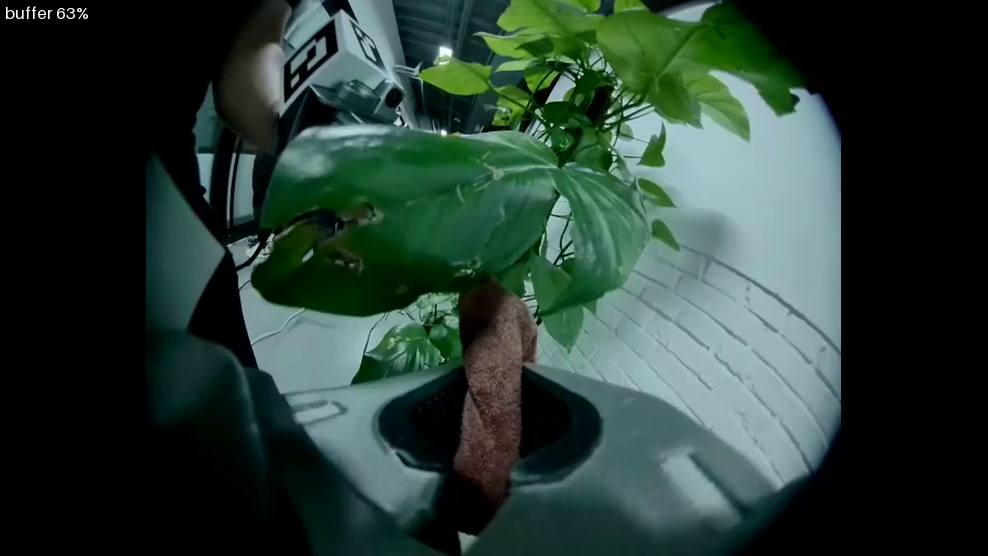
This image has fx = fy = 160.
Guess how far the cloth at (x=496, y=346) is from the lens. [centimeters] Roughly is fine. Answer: Close to 9 cm.
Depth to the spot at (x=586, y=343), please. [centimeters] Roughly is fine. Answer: 50 cm or so.
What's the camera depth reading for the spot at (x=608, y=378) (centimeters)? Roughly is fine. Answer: The camera is 39 cm from the spot at (x=608, y=378).
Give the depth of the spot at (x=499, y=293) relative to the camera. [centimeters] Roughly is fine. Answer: The depth is 10 cm.
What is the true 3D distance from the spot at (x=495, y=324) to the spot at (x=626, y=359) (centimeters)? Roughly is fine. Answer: Around 51 cm.
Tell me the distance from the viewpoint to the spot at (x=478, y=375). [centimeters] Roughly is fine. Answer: I'd say 8 cm.
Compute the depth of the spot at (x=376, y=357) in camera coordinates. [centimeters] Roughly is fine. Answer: Estimated at 25 cm.
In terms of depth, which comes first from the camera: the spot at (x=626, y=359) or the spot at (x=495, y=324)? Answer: Looks like the spot at (x=495, y=324).
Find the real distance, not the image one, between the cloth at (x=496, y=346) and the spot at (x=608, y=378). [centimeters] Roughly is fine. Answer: It comes to 53 cm.
